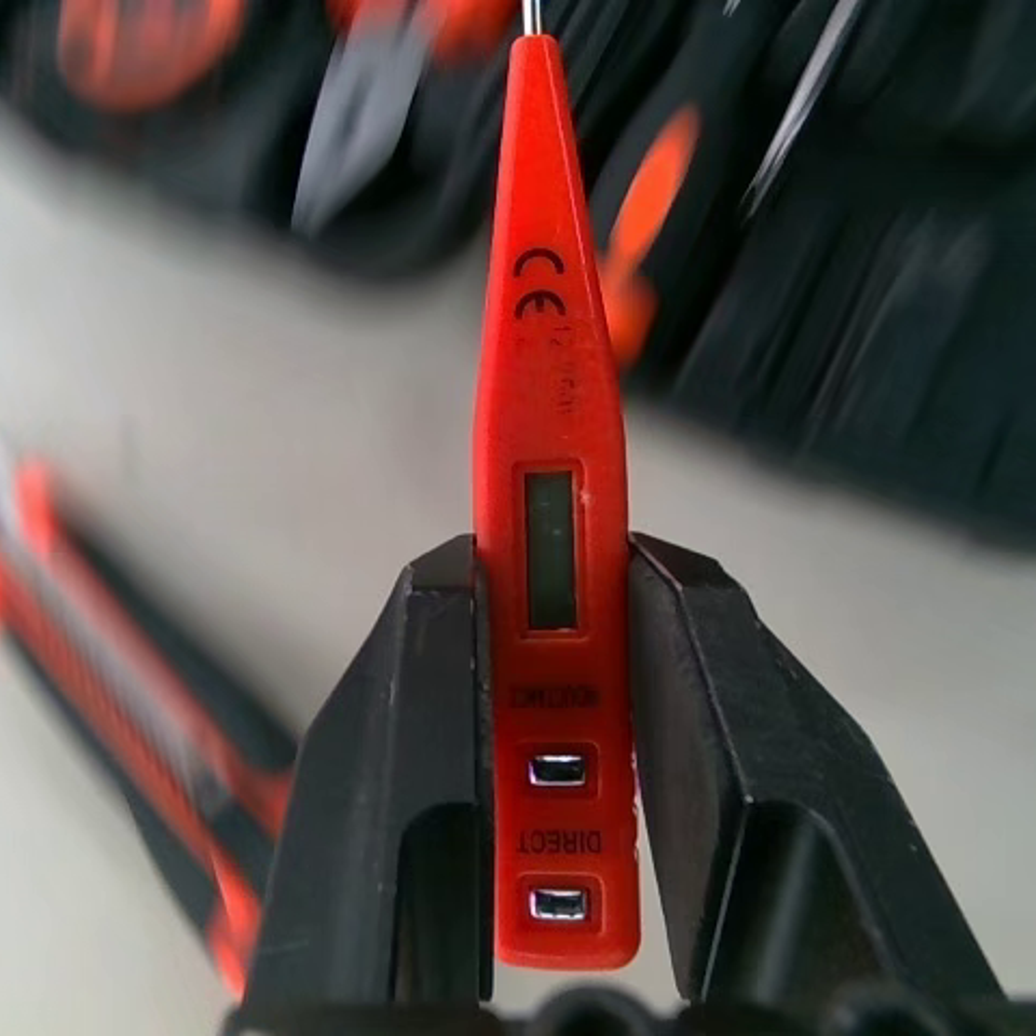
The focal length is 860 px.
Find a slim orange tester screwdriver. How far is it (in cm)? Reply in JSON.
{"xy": [549, 521], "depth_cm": 9.0}
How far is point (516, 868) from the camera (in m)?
0.09
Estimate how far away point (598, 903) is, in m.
0.09
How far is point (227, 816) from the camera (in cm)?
17.3
